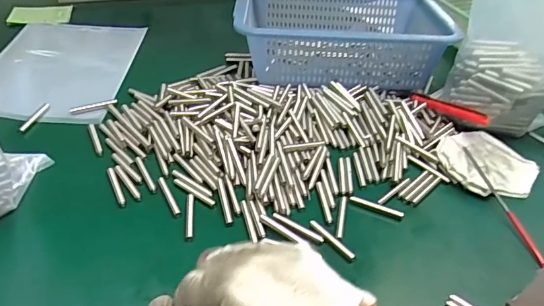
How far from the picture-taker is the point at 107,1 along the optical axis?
896 millimetres

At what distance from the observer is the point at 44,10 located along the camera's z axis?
83.3 cm

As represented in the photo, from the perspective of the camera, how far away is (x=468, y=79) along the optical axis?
0.579 meters

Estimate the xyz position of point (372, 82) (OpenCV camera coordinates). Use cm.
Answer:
(14.3, -10.1, 63.1)

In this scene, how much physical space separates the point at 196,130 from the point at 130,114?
0.098 meters

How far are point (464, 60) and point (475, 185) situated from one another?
183mm

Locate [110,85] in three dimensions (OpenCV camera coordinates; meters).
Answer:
(-0.232, -0.098, 0.651)

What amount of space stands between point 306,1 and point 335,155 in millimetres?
353

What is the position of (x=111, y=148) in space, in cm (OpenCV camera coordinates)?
(-19.1, -0.5, 53.8)

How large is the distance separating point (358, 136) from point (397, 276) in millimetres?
206

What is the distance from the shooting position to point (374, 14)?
0.781m

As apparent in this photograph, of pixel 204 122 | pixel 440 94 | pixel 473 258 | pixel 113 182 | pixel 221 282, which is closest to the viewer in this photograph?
pixel 221 282

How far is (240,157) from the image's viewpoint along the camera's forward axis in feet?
1.712

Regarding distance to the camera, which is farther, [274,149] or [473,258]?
[274,149]

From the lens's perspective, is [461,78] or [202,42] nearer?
[461,78]

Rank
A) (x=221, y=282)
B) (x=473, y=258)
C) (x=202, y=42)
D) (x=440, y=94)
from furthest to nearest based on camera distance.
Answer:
(x=202, y=42) > (x=440, y=94) > (x=473, y=258) > (x=221, y=282)

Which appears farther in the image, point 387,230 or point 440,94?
point 440,94

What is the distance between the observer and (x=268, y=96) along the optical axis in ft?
1.938

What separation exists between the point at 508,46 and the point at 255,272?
506 mm

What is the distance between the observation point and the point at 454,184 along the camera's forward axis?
1.698ft

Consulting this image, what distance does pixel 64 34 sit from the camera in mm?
760

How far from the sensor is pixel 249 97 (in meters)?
0.581

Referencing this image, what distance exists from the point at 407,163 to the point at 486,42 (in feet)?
0.684
